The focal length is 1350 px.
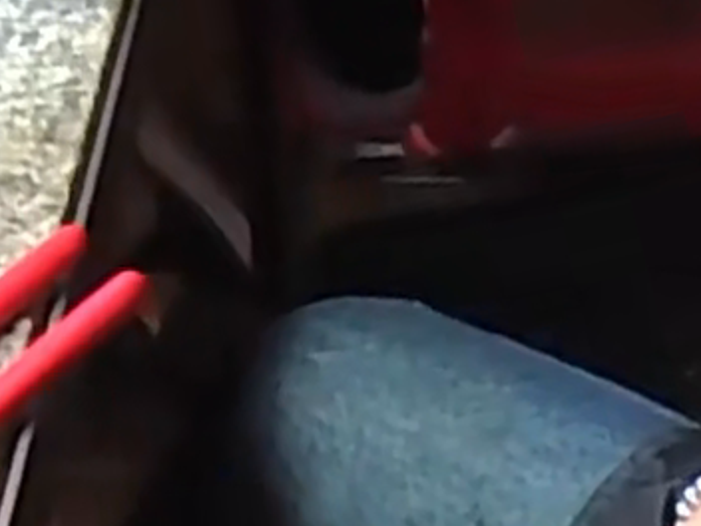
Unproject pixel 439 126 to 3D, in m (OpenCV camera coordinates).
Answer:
(0.094, -0.148, 1.487)

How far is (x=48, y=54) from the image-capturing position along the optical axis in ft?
1.50

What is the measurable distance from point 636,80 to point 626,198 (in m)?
0.32

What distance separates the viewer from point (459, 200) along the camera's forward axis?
4.994ft

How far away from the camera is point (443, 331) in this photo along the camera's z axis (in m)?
0.55

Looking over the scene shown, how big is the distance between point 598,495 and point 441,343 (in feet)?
0.28

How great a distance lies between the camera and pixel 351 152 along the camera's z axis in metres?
1.47

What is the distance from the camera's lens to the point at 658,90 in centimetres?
155.7

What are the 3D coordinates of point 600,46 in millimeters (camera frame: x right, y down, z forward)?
(265, -232, 1493)

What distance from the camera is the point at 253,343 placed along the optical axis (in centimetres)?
123.2

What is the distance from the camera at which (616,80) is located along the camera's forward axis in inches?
60.32

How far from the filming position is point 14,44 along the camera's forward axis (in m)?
0.46

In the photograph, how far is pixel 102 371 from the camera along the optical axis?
1.17 m

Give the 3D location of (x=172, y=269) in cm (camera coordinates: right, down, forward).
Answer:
(-15.8, 0.6, 119.0)
